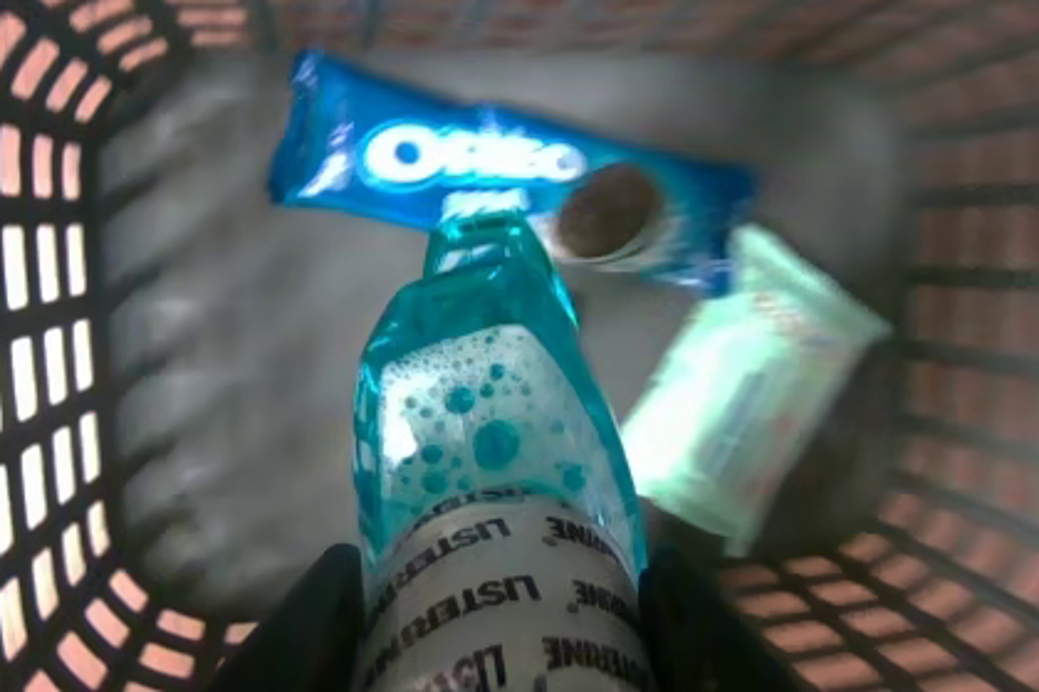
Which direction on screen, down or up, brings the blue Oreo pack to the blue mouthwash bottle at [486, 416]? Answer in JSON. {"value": "down"}
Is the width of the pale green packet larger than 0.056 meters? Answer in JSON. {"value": true}
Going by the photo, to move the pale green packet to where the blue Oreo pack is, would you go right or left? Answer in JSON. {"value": "left"}
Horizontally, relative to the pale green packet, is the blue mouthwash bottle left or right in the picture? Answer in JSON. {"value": "left"}
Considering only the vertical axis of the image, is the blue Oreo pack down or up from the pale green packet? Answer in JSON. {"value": "up"}
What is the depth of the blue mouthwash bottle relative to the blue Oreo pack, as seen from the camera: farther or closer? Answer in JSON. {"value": "closer"}
